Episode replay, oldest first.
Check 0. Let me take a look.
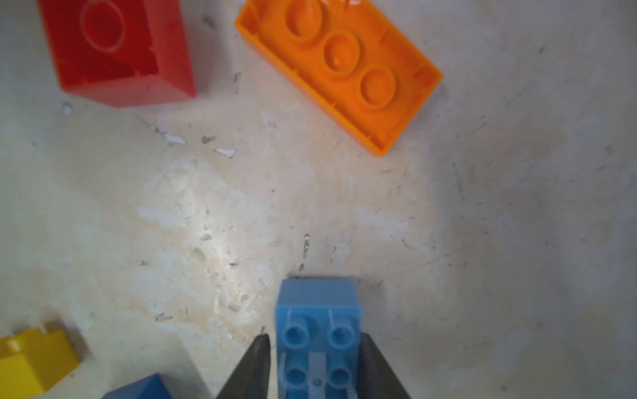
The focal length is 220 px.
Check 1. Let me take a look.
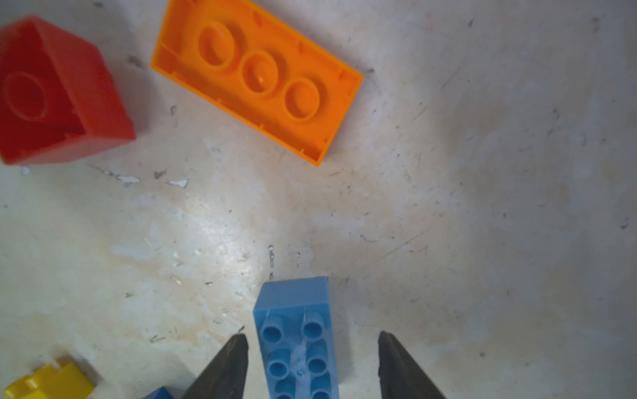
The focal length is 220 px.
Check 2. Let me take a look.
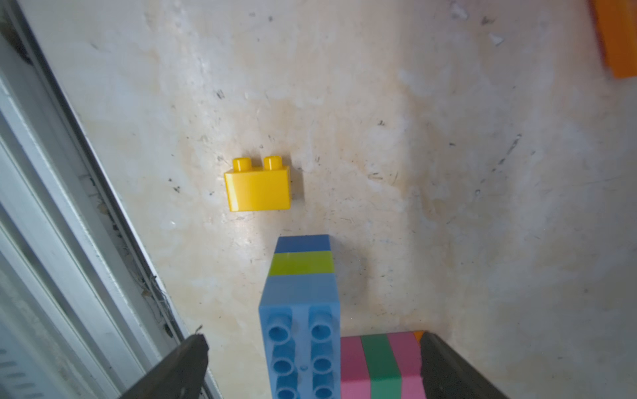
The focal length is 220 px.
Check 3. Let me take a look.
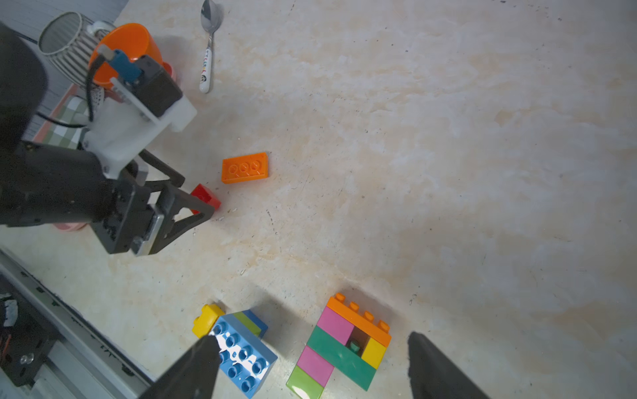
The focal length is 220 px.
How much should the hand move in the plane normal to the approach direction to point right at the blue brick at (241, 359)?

Just 63 mm left and 102 mm down.

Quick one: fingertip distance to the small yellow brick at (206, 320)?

I estimate 208 mm.

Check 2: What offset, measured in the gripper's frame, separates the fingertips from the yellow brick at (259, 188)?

Approximately 29 mm left, 48 mm up and 42 mm forward.

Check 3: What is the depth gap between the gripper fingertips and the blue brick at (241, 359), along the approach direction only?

55 mm forward.

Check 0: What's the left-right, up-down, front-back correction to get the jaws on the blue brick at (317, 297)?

1 mm right, 24 mm up and 1 mm back in the gripper frame.

